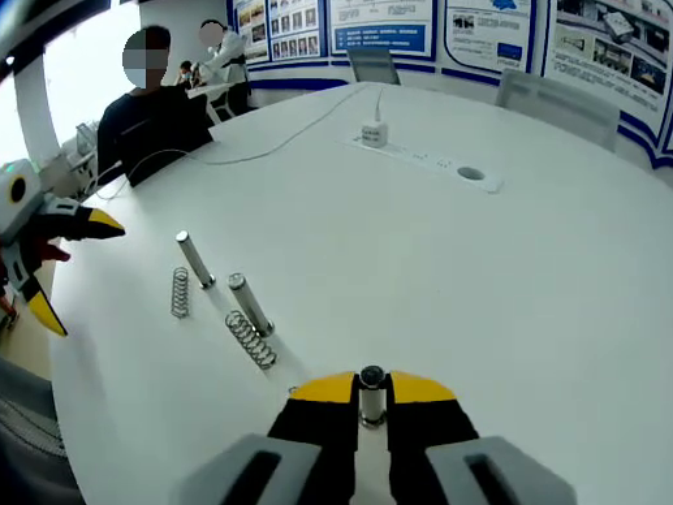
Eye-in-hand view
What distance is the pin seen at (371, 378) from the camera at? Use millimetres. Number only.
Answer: 114
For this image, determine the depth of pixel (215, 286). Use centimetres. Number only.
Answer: 23.6
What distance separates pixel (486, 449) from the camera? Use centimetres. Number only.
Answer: 4.6
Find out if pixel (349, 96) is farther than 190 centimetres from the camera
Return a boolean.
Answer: False
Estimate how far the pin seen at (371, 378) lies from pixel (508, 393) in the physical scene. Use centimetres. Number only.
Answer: 10.5
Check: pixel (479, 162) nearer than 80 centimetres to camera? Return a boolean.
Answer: True
